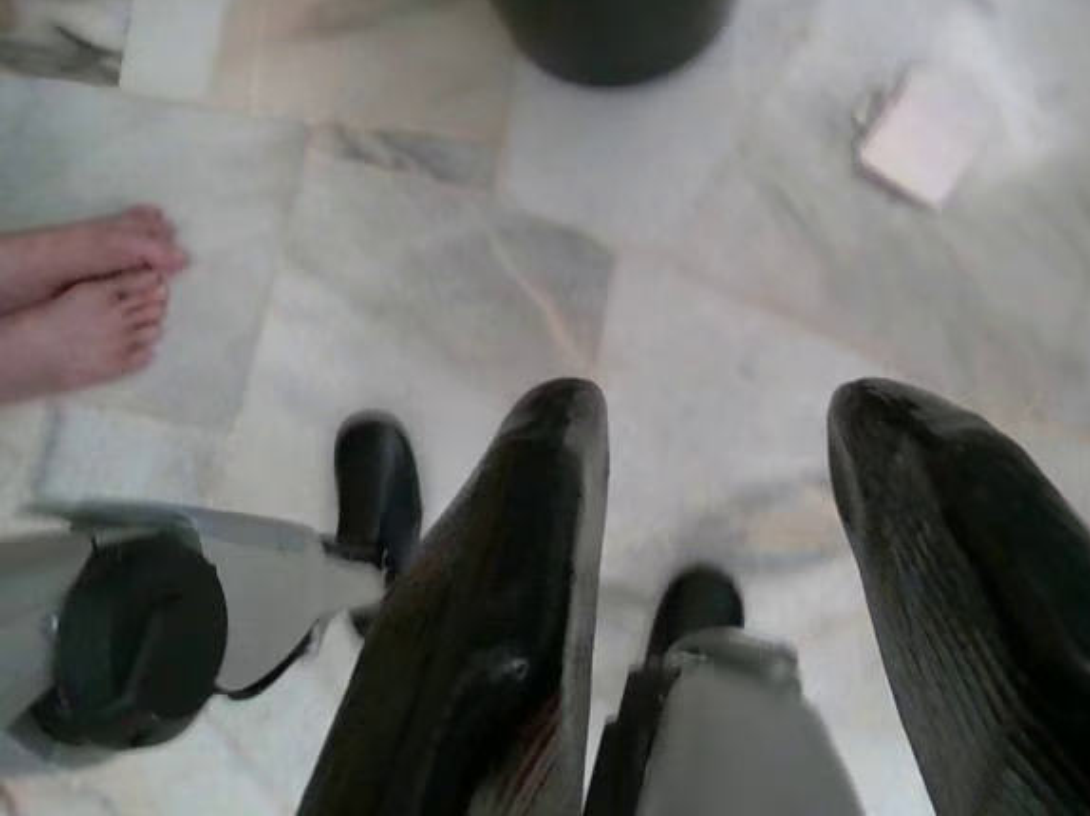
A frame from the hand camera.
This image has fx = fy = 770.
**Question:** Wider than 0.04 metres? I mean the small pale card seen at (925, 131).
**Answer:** yes

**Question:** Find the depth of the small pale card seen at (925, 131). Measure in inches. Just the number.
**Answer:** 28

